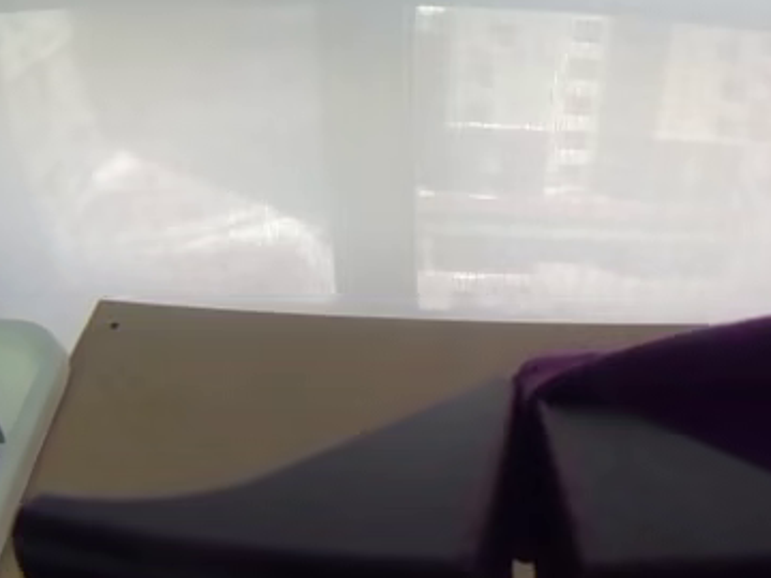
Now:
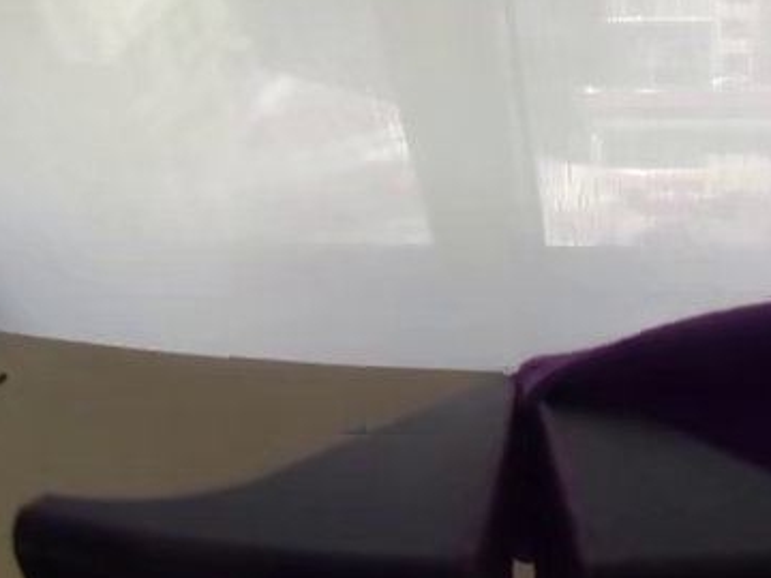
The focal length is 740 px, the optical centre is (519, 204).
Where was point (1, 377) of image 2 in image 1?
[113, 325]
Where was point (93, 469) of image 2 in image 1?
[203, 369]
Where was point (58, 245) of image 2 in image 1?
[57, 266]
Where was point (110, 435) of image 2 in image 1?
[210, 352]
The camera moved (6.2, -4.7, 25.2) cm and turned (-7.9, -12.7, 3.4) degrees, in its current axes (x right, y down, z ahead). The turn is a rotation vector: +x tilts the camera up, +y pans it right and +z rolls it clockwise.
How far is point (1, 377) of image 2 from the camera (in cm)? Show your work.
Match in image 1: (113, 325)
Lens distortion: too large to triangulate
Depth ≈ 26.7 cm
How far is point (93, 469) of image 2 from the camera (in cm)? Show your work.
Match in image 1: (203, 369)
Lens distortion: too large to triangulate
Depth ≈ 22.9 cm
